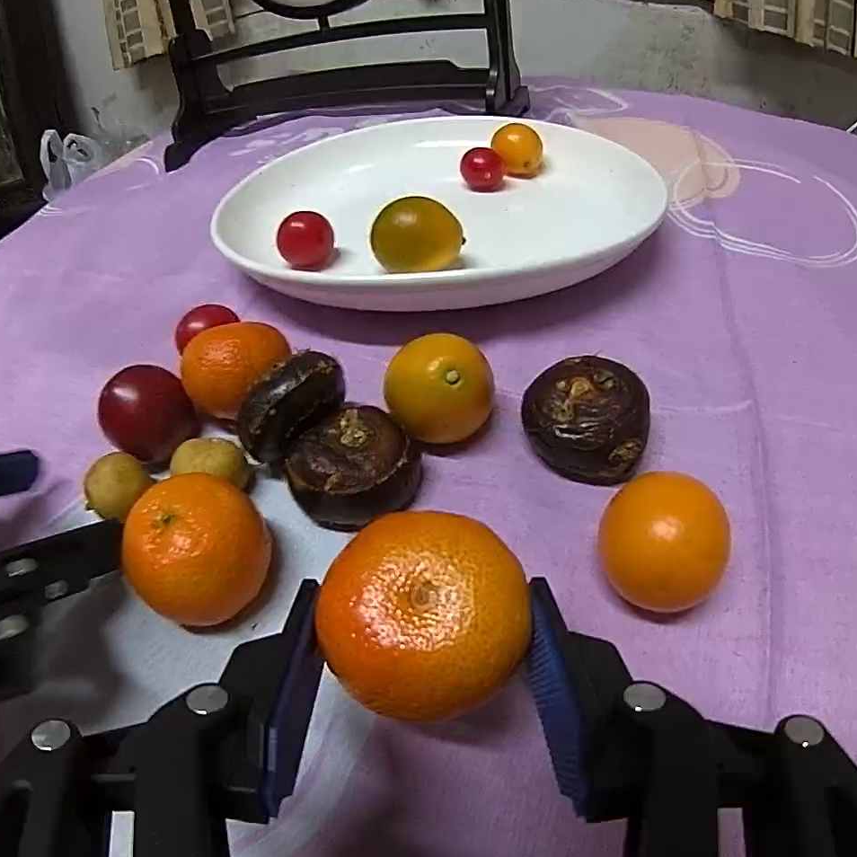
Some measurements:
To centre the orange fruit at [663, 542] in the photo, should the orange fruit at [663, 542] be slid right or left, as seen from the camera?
Left.

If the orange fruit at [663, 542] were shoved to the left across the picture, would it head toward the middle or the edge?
The middle.

